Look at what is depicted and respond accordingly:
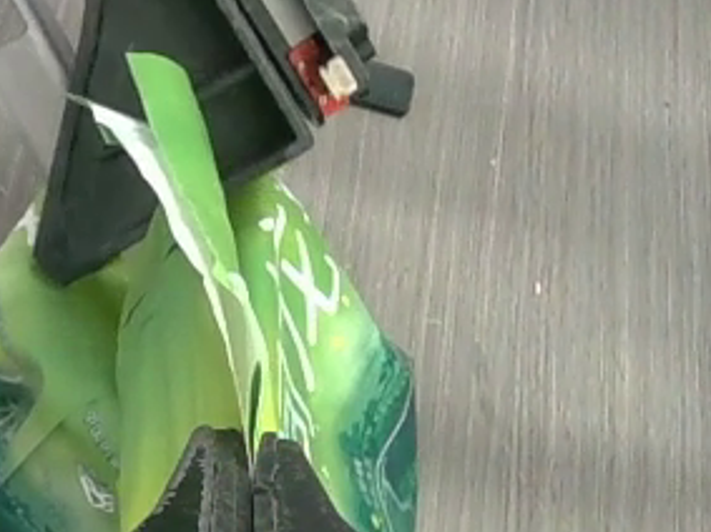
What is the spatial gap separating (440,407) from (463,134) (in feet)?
0.47

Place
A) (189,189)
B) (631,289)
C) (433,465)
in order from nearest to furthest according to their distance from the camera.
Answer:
(189,189)
(433,465)
(631,289)

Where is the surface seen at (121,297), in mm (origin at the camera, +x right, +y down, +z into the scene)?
(-63, 9, 263)

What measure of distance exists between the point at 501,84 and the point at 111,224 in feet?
1.02

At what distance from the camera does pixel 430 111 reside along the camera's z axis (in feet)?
1.65

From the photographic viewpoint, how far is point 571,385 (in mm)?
460

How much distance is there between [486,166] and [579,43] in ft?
0.33

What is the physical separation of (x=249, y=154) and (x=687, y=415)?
0.30m

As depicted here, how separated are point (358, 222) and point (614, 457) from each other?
0.16 m

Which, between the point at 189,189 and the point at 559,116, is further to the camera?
the point at 559,116

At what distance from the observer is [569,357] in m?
0.47

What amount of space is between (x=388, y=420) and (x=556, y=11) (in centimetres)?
32.5

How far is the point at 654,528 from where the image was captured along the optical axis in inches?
17.38

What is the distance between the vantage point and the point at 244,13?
0.768 feet

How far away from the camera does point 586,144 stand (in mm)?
518

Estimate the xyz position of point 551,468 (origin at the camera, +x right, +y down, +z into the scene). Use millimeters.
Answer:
(86, 90, 441)

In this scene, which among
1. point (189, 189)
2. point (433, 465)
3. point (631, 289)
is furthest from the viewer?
point (631, 289)

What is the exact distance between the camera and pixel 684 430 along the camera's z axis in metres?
0.47

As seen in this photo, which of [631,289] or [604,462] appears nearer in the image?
[604,462]

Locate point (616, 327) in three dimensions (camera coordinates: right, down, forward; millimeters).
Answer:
(123, 30, 479)

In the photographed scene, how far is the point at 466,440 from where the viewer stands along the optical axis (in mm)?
436

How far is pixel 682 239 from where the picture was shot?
50.9cm

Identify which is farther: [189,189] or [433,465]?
[433,465]
